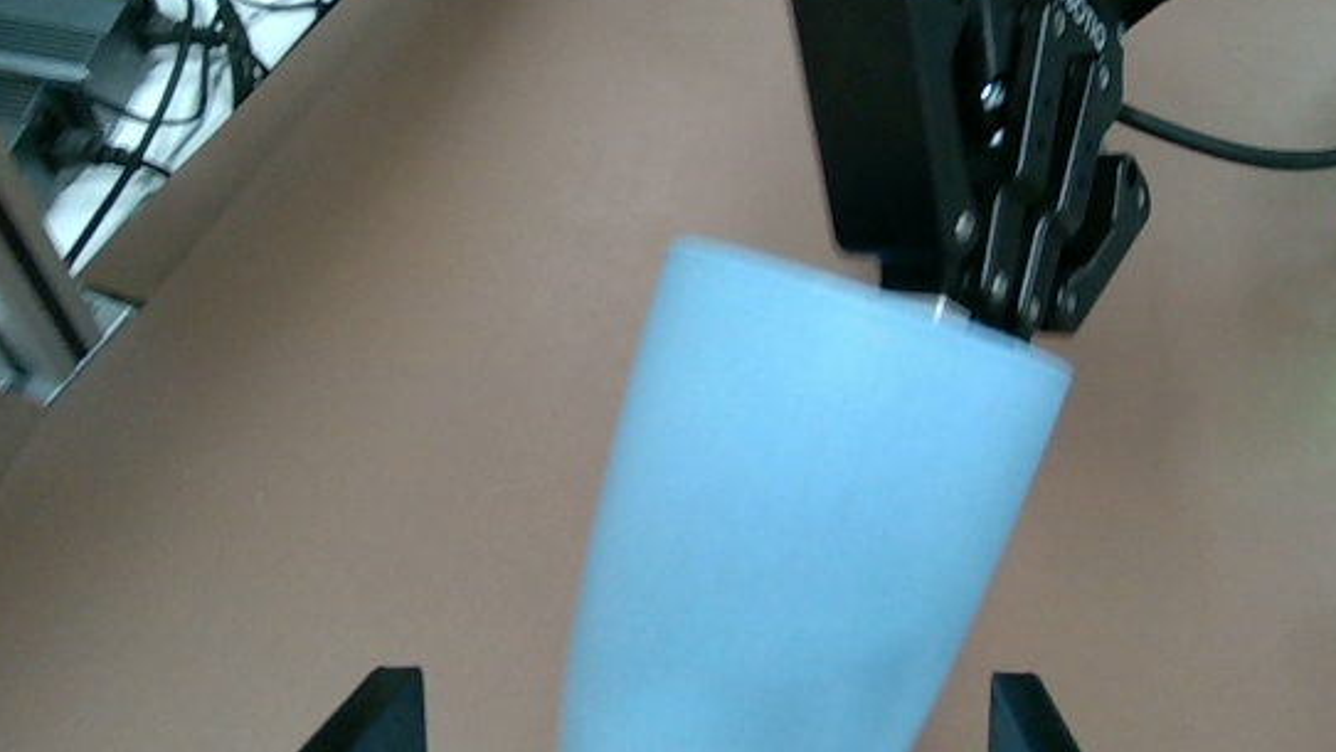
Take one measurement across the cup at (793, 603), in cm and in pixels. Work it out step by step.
Real size ≈ 7.2 cm
Edges: (590, 548), (959, 649)
Apparent size = √((959 - 590)² + (649 - 548)²) = 383 px
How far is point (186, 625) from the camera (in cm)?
47.4
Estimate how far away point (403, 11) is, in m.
0.759
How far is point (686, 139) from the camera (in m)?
0.760
